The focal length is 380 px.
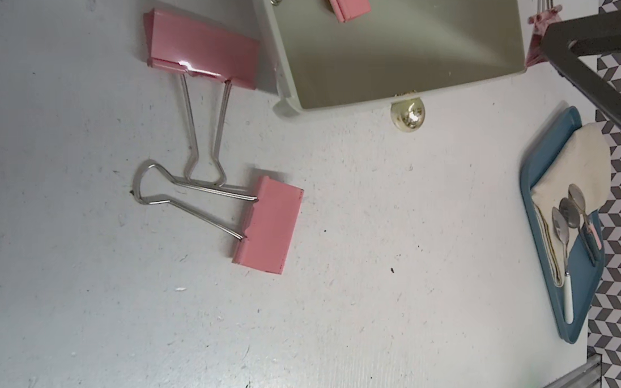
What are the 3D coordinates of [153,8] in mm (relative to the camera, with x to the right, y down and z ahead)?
(-72, -83, 214)

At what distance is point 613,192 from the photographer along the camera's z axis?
24.73 inches

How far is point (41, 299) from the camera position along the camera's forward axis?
198 millimetres

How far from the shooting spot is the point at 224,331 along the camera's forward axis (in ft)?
0.786

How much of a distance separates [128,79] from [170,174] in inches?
1.83

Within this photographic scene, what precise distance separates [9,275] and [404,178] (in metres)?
0.255

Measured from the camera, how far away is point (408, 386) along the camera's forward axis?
326mm

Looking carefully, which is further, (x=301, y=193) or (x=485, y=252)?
(x=485, y=252)

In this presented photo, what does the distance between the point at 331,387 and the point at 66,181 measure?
0.200 m

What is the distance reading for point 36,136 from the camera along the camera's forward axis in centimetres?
20.1

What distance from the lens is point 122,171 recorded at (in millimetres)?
217

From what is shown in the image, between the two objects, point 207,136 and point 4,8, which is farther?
point 207,136

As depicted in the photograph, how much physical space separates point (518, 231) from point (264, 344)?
0.362m

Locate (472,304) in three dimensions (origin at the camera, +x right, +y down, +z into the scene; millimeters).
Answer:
(180, 116, 388)

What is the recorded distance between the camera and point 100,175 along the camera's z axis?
0.212 m

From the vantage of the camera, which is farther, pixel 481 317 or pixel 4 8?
pixel 481 317

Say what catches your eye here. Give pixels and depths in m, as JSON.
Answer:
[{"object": "blue tray", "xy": [534, 162], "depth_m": 0.465}]

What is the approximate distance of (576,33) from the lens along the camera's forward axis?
0.614ft
